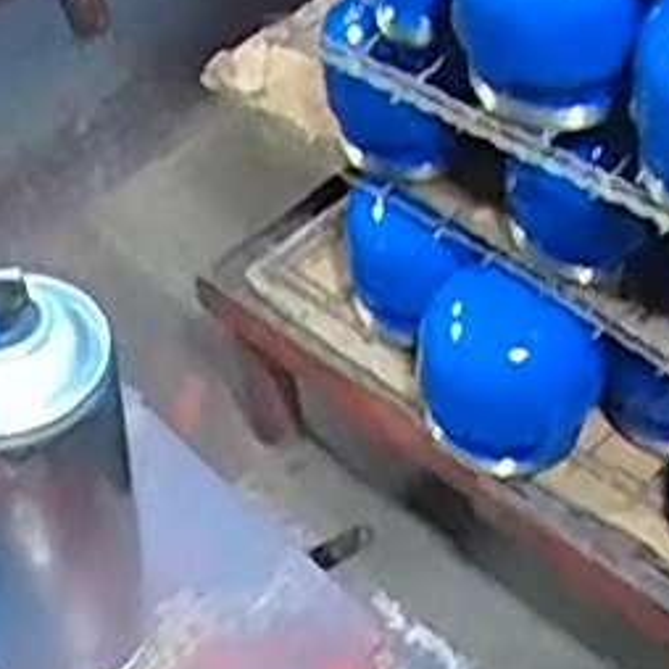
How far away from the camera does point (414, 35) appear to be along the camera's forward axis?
693mm

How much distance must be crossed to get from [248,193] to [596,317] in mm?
452

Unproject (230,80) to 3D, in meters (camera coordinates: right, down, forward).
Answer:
(-0.062, -0.152, 0.888)

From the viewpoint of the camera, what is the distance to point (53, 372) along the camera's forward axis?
467 mm

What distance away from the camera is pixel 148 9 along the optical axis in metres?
1.358

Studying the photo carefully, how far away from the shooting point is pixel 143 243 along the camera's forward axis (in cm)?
112.3

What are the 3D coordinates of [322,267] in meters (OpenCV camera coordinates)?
(-0.007, -0.041, 0.909)

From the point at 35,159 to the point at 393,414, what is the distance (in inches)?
18.57

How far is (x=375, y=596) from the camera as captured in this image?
35.07 inches

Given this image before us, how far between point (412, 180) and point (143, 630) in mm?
334

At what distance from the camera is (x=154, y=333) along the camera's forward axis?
1024mm

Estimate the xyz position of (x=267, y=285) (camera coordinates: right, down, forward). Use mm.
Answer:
(-40, -30, 906)

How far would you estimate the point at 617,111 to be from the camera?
644 millimetres

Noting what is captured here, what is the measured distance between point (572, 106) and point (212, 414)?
1.330ft

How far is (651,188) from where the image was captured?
2.029 feet

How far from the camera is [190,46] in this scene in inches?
51.98

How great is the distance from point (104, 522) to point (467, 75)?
0.909ft

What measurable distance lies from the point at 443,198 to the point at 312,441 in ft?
0.773
